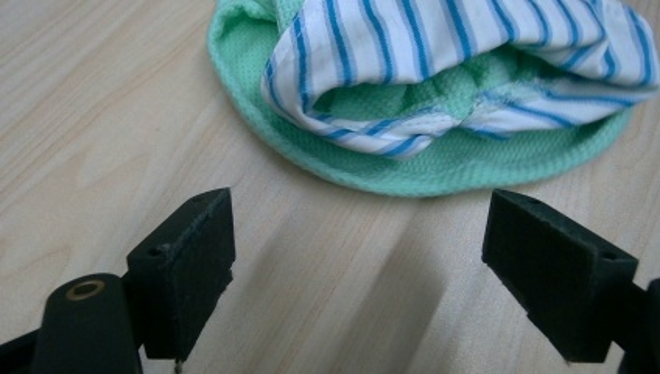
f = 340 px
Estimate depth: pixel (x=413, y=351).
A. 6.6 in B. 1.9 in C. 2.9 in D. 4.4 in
D
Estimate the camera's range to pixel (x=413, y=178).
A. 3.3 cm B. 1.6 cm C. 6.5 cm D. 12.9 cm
D
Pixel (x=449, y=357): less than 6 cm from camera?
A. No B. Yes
A
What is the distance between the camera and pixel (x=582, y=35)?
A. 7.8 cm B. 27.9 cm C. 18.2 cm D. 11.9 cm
D
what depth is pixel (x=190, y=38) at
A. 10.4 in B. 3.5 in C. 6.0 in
C
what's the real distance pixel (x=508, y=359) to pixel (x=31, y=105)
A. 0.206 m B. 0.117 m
A
